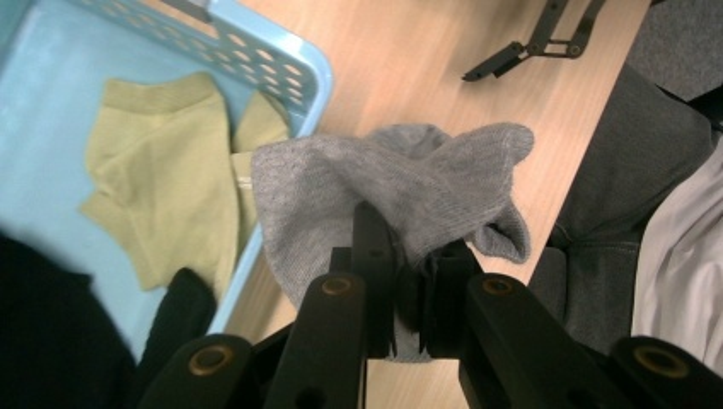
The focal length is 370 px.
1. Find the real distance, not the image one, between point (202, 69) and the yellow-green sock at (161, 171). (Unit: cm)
7.2 cm
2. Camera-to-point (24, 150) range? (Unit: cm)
22.9 cm
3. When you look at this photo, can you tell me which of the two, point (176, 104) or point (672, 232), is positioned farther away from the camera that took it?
point (672, 232)
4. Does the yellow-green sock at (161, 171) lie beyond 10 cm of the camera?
yes
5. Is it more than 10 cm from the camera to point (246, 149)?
yes
